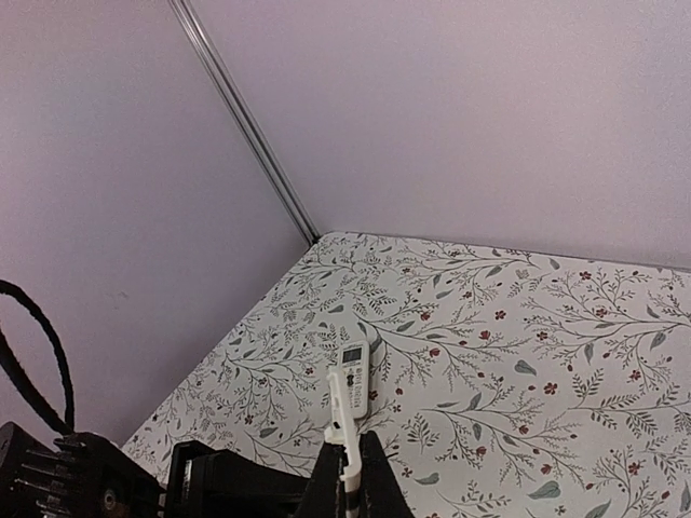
what is distance of point [528, 207] to the camera -> 52.0 cm
Given 20 cm, is point [328, 39] nearer the camera than that? Yes or no? -> no
What distance separates point [656, 242] from point [645, 424]? -> 26.9 cm
Which is closest to the camera between point [423, 460] and point [150, 437]? -> point [423, 460]
Can you tell if point [644, 243] is more than 27 cm away from the camera? Yes or no? -> yes
point [645, 424] further from lens than point [656, 242]
Yes or no? -> no
What's the length of the vector from point [644, 243] to point [528, 207]? -> 19.3 cm
In three-dimensional space, how far apart are point [328, 39] and point [423, 460]? -> 61.7 cm
